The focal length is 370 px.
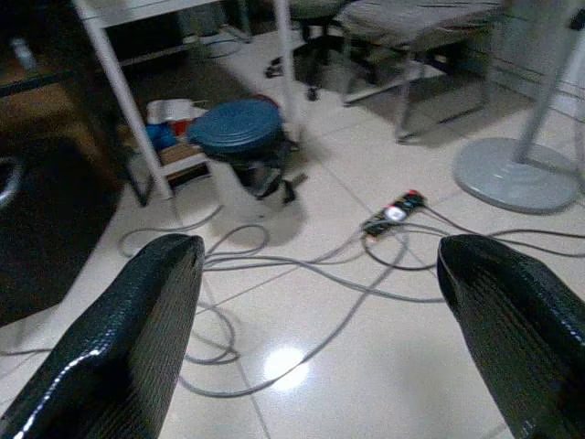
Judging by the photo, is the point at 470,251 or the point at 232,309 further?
the point at 232,309

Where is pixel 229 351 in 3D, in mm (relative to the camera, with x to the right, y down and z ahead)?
(-153, 330, 907)

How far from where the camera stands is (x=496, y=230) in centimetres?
107.6

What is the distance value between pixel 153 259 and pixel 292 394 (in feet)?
2.77

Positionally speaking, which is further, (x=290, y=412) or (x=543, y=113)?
(x=543, y=113)

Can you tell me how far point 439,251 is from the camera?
103 mm

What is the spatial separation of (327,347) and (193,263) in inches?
33.98

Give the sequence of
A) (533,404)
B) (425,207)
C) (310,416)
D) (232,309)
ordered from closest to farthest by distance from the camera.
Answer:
(533,404)
(310,416)
(232,309)
(425,207)

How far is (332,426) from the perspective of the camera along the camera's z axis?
777 millimetres

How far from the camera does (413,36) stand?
1139 mm

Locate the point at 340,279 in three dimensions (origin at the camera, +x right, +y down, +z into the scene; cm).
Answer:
(13.2, 17.3, 101.9)

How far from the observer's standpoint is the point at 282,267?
1.06 metres

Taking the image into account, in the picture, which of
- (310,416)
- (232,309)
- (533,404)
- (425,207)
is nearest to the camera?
(533,404)

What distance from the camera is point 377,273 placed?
1.02 m

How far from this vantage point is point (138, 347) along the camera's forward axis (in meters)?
0.06

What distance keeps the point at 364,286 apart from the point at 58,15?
1.07 metres

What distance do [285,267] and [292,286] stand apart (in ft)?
0.22

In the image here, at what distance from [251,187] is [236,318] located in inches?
14.22

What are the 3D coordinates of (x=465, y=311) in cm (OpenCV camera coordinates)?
(4.2, 2.3, 9.0)

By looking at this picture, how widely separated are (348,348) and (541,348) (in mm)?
880

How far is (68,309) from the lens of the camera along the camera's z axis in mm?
1014

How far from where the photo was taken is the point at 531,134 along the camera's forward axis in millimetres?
1103

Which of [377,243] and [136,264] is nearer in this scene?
[136,264]
